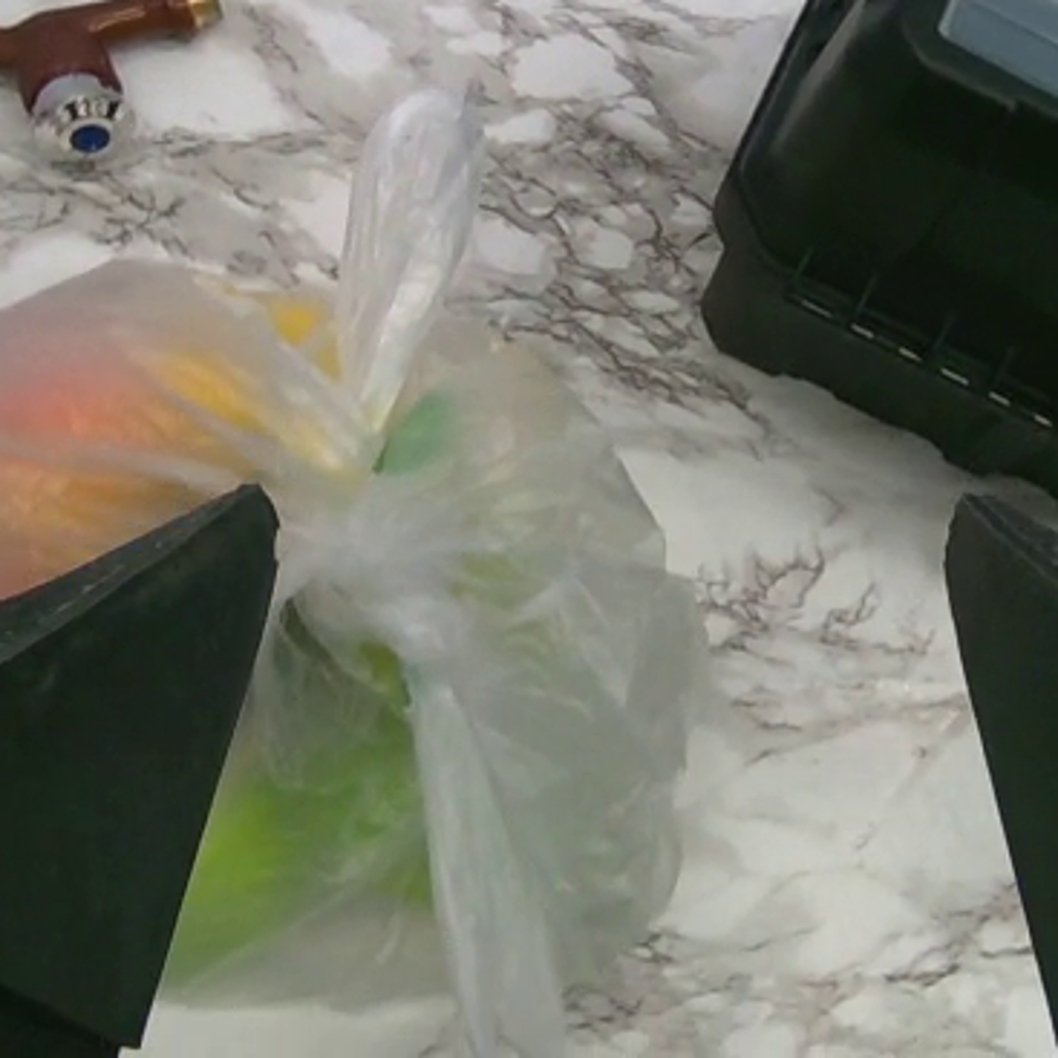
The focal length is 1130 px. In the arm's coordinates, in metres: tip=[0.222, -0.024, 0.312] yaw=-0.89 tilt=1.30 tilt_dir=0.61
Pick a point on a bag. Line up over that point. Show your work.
Bag: at (448, 791)
Where the gripper would land: (498, 686)
Gap right in the image ~ -0.009 m
Gap up in the image ~ -0.022 m
Image right, in the arm's axes = (cos(yaw), sin(yaw)) = (cos(-0.89), sin(-0.89)) = (0.629, -0.777)
Image up, in the arm's axes = (-sin(yaw), cos(yaw)) = (0.777, 0.629)
Move = gap right * image right + gap up * image up = -0.009 * (0.629, -0.777) + (-0.022) * (0.777, 0.629) = (-0.023, -0.007) m
Target = tip + move = (0.222, -0.024) + (-0.023, -0.007) = (0.199, -0.031) m
Length of the move = sqrt((-0.023)**2 + (-0.007)**2) = 0.024 m
Lined up before moving (within 0.02 m)? 0.024 >= 0.02, so no
